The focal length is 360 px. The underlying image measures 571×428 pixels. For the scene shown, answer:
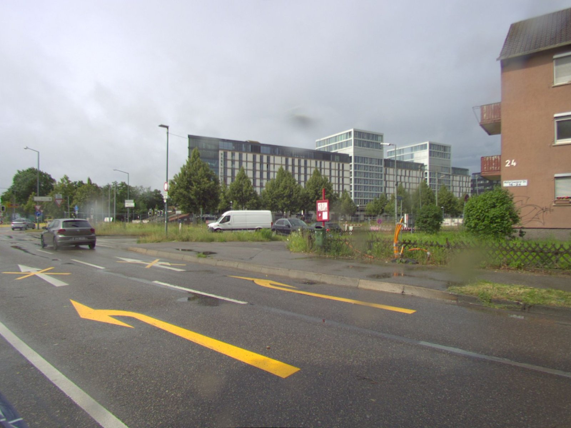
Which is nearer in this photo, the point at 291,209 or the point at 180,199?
the point at 180,199

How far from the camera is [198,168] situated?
6757cm

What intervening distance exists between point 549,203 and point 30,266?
851 inches

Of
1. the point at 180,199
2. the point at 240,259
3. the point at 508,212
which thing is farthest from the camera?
the point at 180,199

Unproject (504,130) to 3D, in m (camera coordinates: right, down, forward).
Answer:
(11.10, -4.15, 18.67)

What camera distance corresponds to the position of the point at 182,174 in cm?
6553

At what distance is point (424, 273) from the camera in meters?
10.8

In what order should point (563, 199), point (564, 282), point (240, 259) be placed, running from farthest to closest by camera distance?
point (563, 199) → point (240, 259) → point (564, 282)

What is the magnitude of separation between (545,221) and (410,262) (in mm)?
11171

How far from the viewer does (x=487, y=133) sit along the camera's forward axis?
22.0 meters

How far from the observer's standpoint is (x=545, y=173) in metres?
17.6

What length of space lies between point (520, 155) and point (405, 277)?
11.6 meters

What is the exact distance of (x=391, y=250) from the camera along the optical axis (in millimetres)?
11579

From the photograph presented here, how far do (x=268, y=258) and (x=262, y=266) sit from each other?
2.19 meters

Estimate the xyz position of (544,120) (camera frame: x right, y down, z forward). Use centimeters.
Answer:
(1237, -434, 1767)

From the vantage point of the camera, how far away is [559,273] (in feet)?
28.9

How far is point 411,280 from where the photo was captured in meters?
11.3

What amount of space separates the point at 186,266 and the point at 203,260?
1.97 feet

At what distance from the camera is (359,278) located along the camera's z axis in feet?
39.5

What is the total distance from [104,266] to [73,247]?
5.76 m

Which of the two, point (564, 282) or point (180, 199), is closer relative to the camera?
point (564, 282)

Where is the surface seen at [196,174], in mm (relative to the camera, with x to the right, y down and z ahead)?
(-17136, -7429, 67358)

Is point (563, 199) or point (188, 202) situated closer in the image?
point (563, 199)
